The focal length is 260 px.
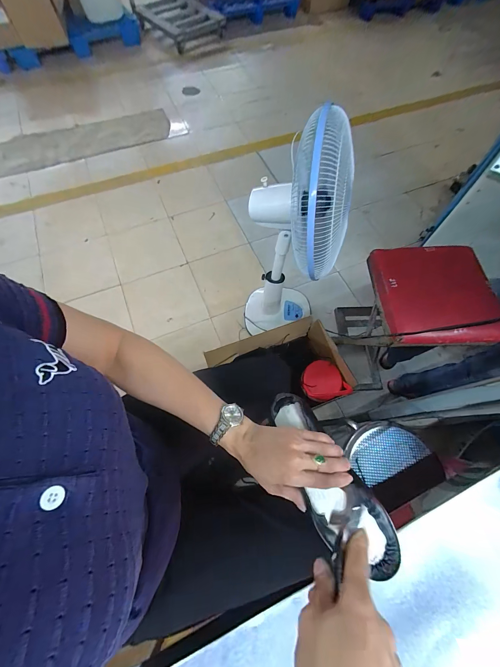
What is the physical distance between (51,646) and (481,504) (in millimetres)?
591

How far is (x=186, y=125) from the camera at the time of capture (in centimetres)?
222.8

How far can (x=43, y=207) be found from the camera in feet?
5.668

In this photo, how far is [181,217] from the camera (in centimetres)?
168.9

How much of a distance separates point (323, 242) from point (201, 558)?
73.4 centimetres

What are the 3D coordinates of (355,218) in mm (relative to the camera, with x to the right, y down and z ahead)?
(663, -721, 1646)

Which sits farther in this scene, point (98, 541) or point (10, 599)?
point (98, 541)

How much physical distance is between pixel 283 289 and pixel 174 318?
0.616m

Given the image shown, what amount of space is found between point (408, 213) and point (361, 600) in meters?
1.934

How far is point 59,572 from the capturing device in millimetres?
140

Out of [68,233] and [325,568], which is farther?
[68,233]

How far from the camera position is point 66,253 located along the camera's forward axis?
161.6 centimetres

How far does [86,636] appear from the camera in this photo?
0.138m

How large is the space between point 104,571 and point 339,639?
17.0cm

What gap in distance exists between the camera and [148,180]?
173.9 centimetres

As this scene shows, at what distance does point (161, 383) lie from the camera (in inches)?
13.24

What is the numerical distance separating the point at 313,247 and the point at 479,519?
64.9 cm

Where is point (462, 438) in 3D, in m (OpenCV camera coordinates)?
(0.927, 0.459, 1.147)

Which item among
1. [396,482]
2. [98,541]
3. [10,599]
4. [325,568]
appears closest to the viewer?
[10,599]

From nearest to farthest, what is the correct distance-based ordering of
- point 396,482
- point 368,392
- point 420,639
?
point 420,639, point 396,482, point 368,392

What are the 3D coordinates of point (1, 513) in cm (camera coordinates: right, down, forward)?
(-13.2, 9.6, 14.0)

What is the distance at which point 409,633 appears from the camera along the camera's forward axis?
376mm

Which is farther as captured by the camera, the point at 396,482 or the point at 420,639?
the point at 396,482
